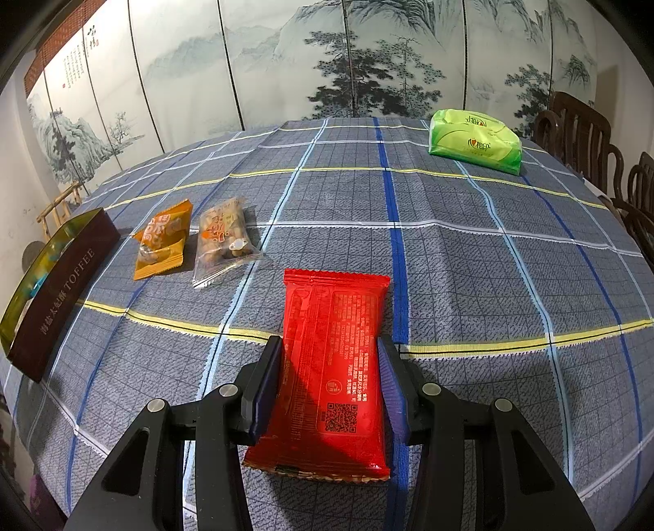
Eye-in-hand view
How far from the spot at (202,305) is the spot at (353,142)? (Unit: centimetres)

31.9 centimetres

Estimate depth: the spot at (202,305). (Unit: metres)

0.160 metres

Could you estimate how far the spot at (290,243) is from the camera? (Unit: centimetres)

19.4 centimetres

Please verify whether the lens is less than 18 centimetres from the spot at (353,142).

nope

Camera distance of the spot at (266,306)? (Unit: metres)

0.155 metres

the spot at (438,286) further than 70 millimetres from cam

yep

